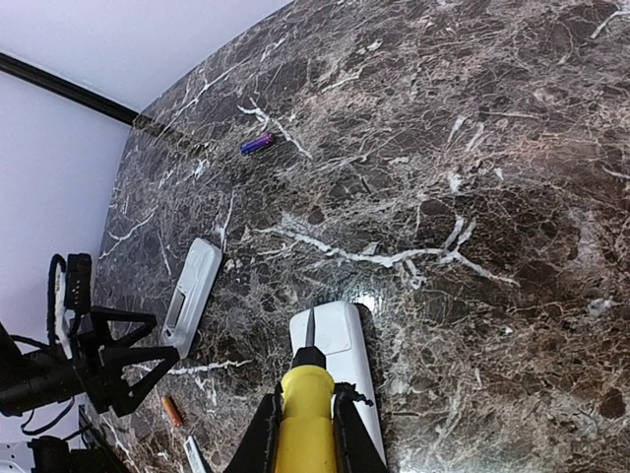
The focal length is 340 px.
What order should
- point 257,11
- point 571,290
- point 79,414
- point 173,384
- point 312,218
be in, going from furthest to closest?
point 79,414
point 257,11
point 173,384
point 312,218
point 571,290

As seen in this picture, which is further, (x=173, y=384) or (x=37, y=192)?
(x=37, y=192)

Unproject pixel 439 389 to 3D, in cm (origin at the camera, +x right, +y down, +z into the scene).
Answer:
(8.1, 9.2, 17.8)

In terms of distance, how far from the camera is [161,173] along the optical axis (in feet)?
1.644

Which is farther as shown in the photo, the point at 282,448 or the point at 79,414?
the point at 79,414

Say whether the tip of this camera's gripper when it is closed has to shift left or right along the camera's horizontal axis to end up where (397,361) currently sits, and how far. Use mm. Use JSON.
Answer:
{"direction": "right", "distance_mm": 58}

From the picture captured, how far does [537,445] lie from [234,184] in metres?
0.352

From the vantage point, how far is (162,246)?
1.431ft

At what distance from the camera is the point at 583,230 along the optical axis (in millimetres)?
145

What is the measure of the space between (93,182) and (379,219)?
2.386ft

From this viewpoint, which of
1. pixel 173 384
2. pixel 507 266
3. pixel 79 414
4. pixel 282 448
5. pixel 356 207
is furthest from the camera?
pixel 79 414

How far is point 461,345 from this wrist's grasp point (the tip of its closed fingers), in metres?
0.125

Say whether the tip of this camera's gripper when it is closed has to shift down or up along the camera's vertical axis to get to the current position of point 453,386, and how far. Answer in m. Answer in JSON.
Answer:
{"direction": "down", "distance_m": 0.037}

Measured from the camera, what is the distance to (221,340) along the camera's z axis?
31.2 centimetres

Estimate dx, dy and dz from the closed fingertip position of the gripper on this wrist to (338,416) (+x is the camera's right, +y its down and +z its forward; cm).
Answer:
(0.8, -0.7, -1.7)

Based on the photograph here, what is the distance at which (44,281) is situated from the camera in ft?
1.888

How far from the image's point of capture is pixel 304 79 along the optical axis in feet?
1.080

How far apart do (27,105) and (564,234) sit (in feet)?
3.082

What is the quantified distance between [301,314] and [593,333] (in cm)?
19.0

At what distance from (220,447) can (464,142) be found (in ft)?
1.111

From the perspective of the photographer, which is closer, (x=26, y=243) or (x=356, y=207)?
(x=356, y=207)

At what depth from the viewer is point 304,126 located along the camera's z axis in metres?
0.310

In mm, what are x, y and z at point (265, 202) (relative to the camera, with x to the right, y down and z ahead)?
(-38, -33, 319)

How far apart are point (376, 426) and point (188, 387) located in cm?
22.9

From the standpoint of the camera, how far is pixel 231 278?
323mm

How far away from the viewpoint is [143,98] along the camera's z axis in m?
0.693

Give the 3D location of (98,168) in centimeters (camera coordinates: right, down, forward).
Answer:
(-50.2, -16.7, 70.2)
